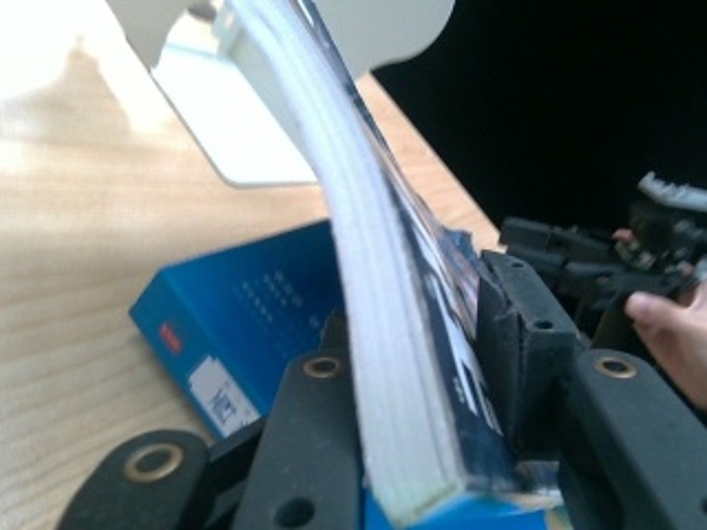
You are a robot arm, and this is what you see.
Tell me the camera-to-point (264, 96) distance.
376 mm
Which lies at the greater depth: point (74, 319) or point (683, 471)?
point (74, 319)
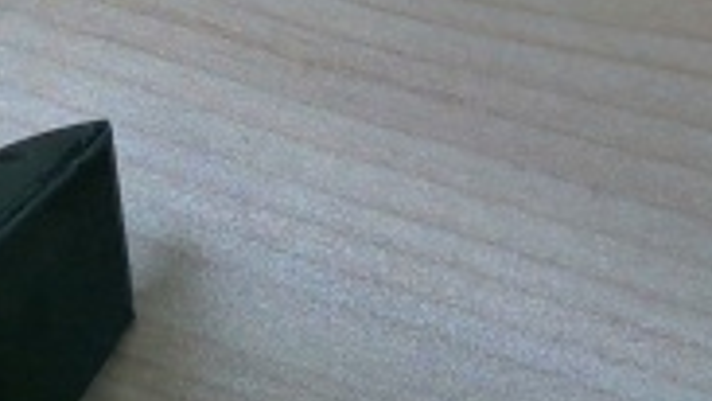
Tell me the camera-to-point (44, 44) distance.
117 mm
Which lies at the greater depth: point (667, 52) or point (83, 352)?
point (667, 52)
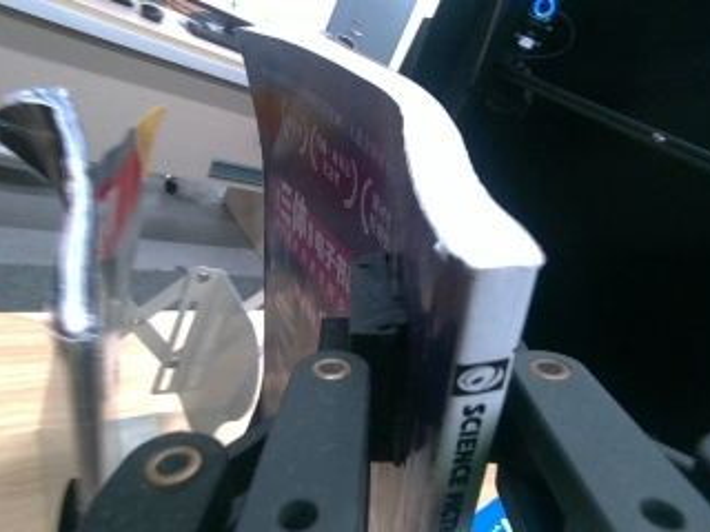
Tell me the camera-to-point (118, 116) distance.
1402 mm
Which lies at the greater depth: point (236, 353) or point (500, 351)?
point (236, 353)
